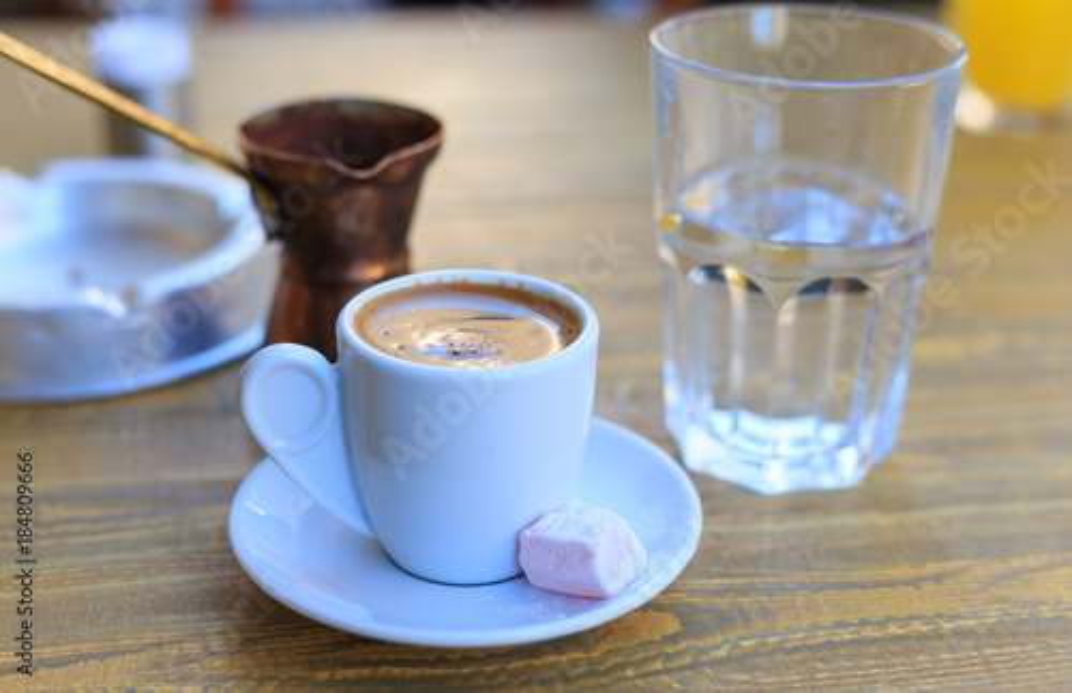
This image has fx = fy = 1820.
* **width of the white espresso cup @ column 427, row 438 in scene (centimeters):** 7.5
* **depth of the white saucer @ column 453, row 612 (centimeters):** 44.3
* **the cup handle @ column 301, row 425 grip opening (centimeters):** 2.2
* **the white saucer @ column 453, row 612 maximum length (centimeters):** 11.2
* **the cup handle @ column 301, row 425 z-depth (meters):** 0.458
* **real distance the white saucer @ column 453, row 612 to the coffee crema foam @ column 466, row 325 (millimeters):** 74
